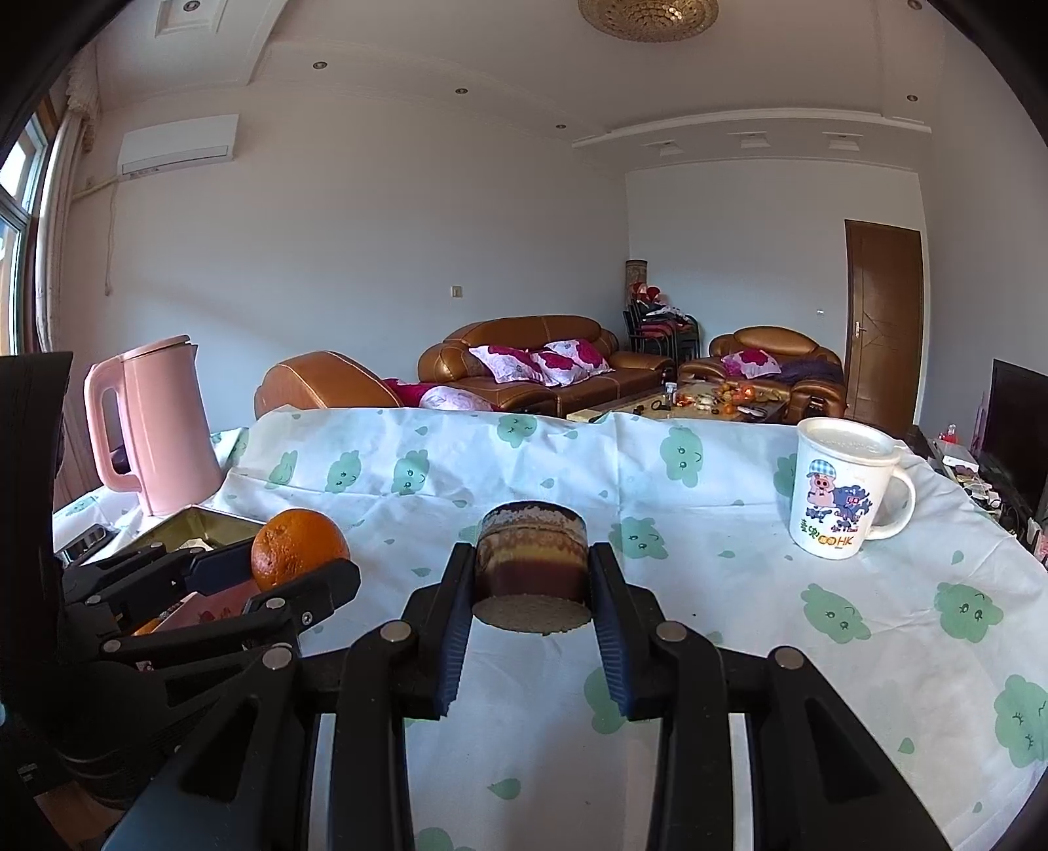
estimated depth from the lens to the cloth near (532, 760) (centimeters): 14.0
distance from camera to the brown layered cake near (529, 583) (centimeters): 9.7
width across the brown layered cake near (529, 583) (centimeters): 3.0
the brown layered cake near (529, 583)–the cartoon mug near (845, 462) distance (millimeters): 263
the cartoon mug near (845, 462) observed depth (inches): 8.8
